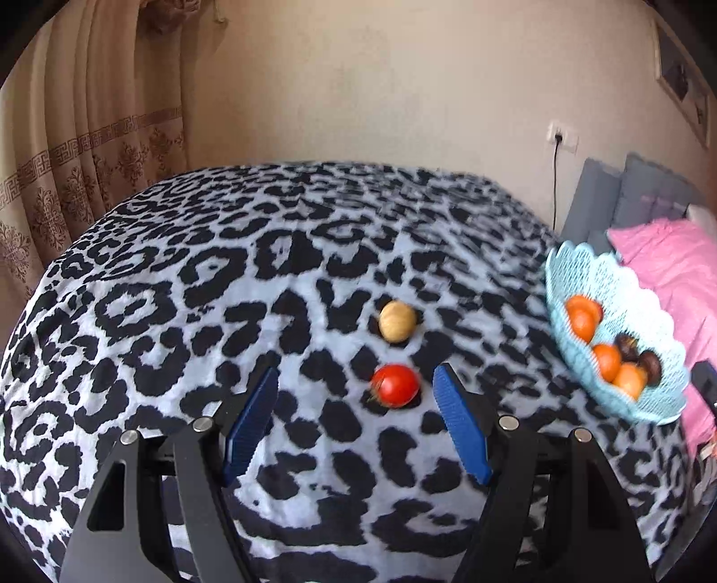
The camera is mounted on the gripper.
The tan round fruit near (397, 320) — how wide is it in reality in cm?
2.8
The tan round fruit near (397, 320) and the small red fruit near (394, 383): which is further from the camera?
tan round fruit
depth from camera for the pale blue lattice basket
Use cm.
23.4
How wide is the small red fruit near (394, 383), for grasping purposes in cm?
2.6
